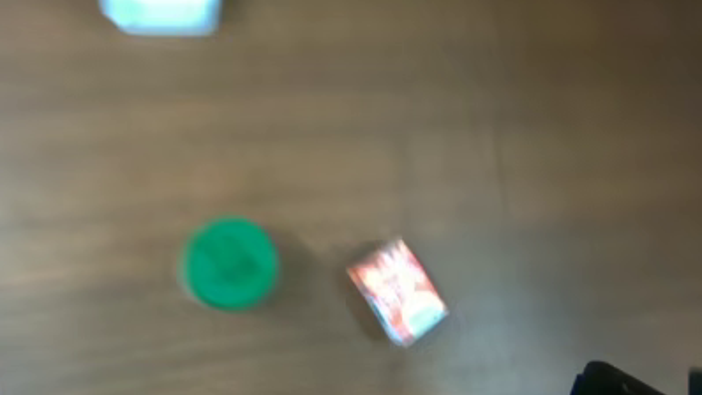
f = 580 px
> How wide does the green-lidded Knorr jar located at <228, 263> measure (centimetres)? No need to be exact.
roughly 7 centimetres
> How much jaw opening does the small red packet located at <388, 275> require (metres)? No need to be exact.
roughly 0.06 metres
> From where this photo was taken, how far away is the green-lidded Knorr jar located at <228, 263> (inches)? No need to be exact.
roughly 16 inches
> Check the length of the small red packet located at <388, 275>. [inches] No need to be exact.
roughly 3 inches
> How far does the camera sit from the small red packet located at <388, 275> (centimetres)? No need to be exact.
roughly 49 centimetres
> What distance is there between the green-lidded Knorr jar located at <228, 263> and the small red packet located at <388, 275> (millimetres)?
roughly 152 millimetres
